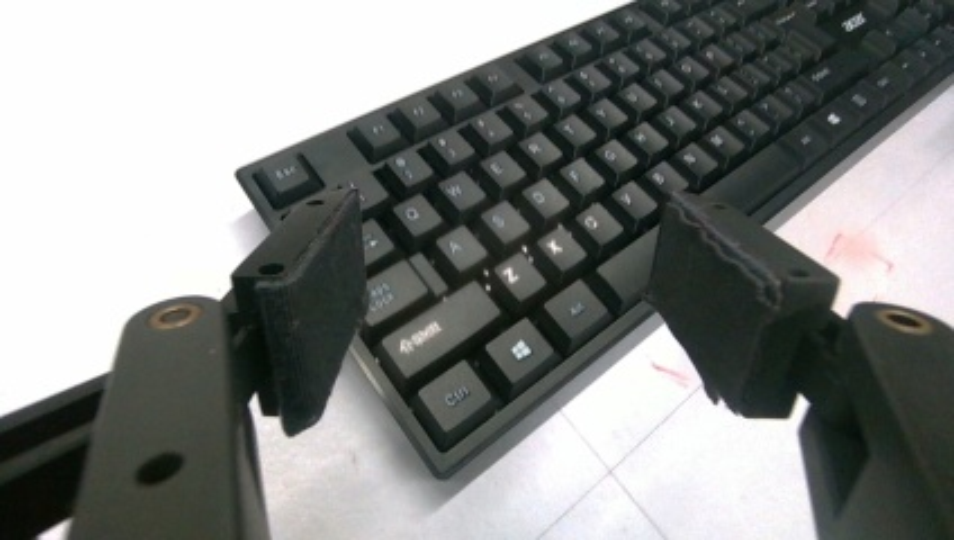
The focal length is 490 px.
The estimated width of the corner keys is 1.5 cm.
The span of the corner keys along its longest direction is 3.6 cm.
